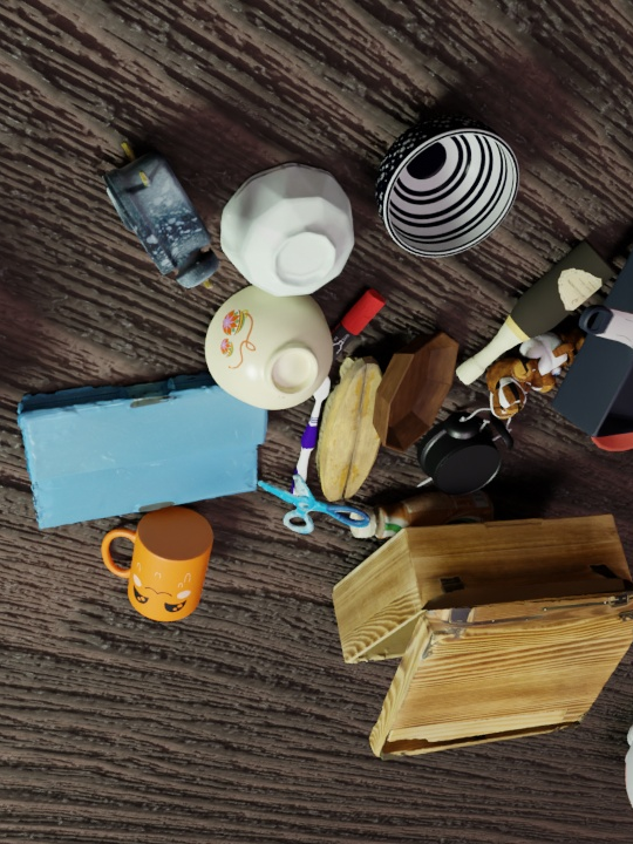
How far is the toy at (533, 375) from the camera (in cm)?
111.1
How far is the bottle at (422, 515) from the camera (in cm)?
122.8
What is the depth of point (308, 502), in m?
1.14
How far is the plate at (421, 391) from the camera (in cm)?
106.4
